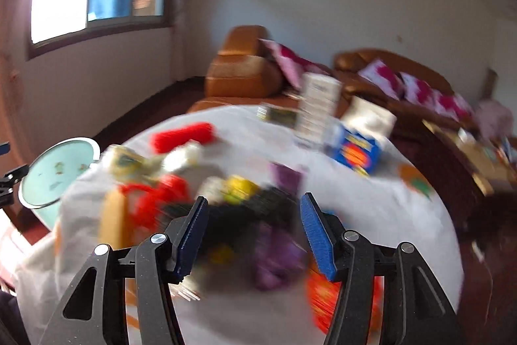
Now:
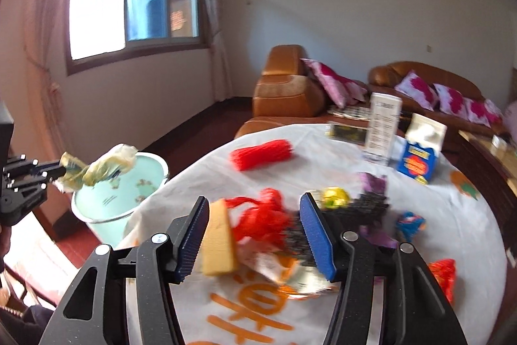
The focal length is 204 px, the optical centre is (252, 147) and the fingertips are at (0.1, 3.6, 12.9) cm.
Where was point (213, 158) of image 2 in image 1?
[136, 142]
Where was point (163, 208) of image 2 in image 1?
[83, 194]
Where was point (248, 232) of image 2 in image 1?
[139, 221]
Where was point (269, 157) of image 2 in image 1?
[188, 141]
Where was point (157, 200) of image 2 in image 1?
[79, 185]
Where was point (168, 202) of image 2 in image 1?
[87, 188]
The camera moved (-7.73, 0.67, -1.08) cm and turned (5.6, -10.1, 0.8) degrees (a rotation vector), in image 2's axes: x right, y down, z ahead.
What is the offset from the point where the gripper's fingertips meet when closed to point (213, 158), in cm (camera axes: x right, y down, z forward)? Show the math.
Same point in image 1: (136, 142)
Lens distortion: too large to triangulate
Estimated depth ~ 36.9 cm
Right of the camera = (x - centre x) * depth / focal length = (213 - 252) * 36.9 / 204 = -7.1 cm
Down from the camera = (y - centre y) * depth / focal length = (158 - 147) * 36.9 / 204 = 2.0 cm
From the fingertips = (right, down, depth) - fingertips = (-7.1, 2.0, 36.9) - (0.1, 3.6, 12.9) = (-7.2, -1.6, 24.0) cm
Between the fingers? no
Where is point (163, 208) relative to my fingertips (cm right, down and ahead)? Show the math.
Same point in image 1: (83, 194)
Lens distortion: too large to triangulate
Estimated depth ~ 24.2 cm
Right of the camera ~ -11.7 cm
Down from the camera ~ 8.0 cm
From the fingertips = (right, down, depth) - fingertips = (-11.7, 8.0, 24.2) - (0.1, 3.6, 12.9) = (-11.8, 4.4, 11.3) cm
Between the fingers? no
